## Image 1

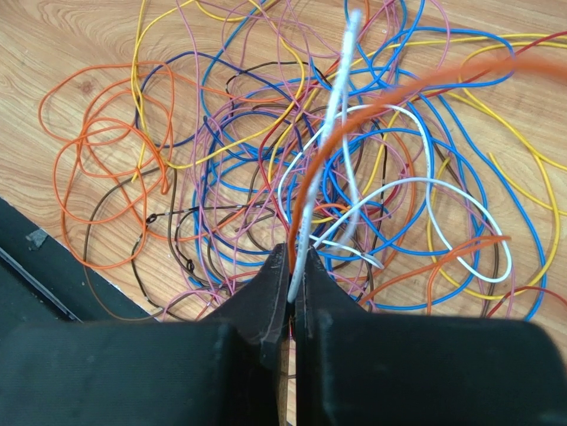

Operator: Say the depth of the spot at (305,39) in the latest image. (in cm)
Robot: Roughly 28.4 cm.
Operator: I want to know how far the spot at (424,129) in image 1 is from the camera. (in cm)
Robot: Roughly 22.9 cm.
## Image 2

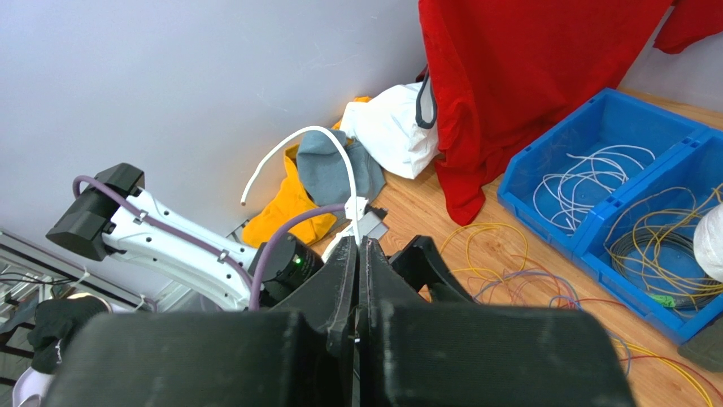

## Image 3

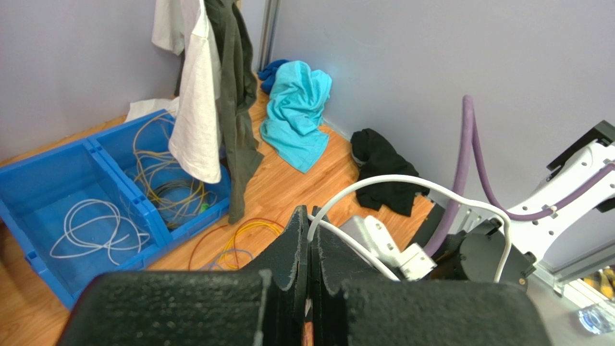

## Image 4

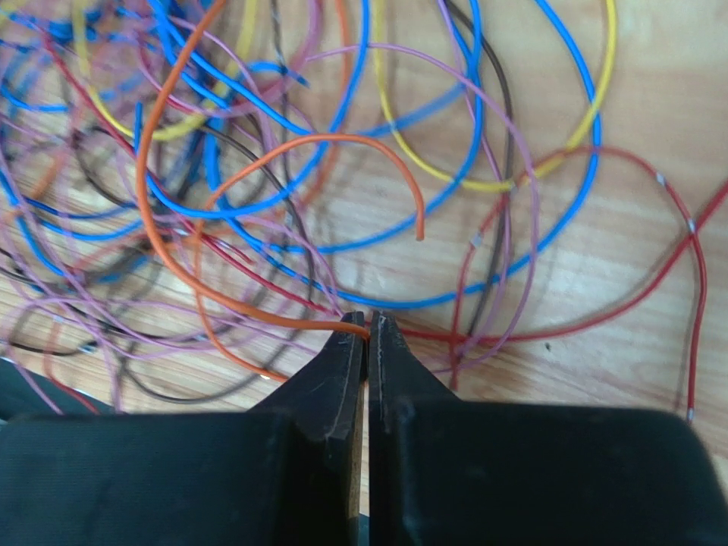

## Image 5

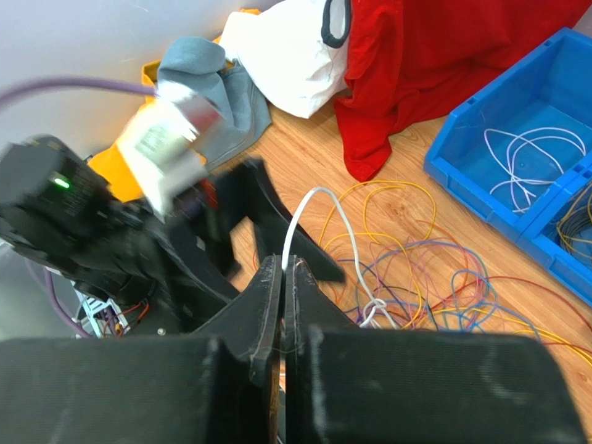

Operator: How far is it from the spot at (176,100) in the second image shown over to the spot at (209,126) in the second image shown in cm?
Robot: Roughly 7.8 cm.
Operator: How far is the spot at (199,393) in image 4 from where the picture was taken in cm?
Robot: Roughly 17.3 cm.
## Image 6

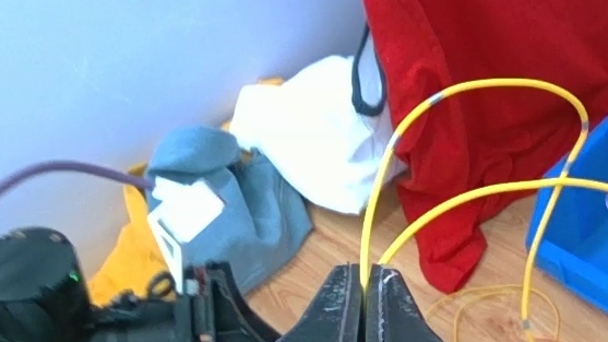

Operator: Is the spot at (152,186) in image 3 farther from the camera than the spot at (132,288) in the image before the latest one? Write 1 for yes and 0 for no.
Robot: 1
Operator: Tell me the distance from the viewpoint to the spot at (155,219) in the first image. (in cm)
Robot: Roughly 26.6 cm.
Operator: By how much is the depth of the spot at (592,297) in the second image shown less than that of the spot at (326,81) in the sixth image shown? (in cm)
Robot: 33.5 cm.
